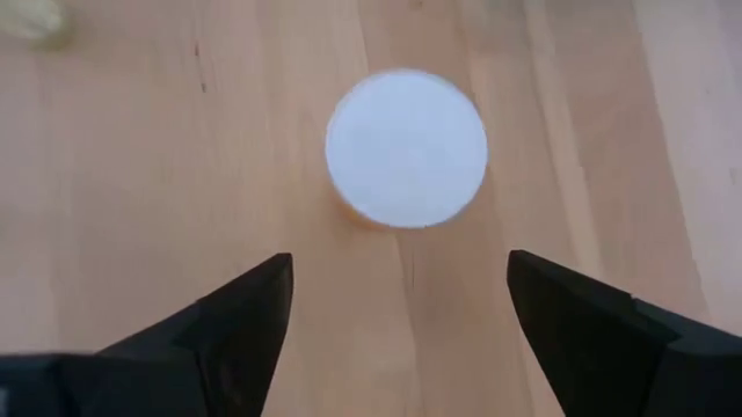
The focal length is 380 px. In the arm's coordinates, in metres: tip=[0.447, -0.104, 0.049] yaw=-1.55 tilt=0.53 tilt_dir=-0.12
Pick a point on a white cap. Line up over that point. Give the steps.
White cap: pixel (406, 146)
Where the gripper would land: (384, 271)
Gap right in the image ≈ -0.002 m
Gap up in the image ≈ 0.032 m
Image right, in the arm's axes = (cos(yaw), sin(yaw)) = (cos(-1.55), sin(-1.55)) = (0.021, -1.000)
Image up, in the arm's axes = (-sin(yaw), cos(yaw)) = (1.000, 0.021)
Move = gap right × image right + gap up × image up = -0.002 × (0.021, -1.000) + 0.032 × (1.000, 0.021) = (0.032, 0.003) m
Goal = tip + move = (0.447, -0.104) + (0.032, 0.003) = (0.479, -0.101) m
Distance to move = √(0.032² + 0.003²) = 0.032 m
Lined up before the move (within 0.02 m)? 0.032 ≥ 0.02, so no
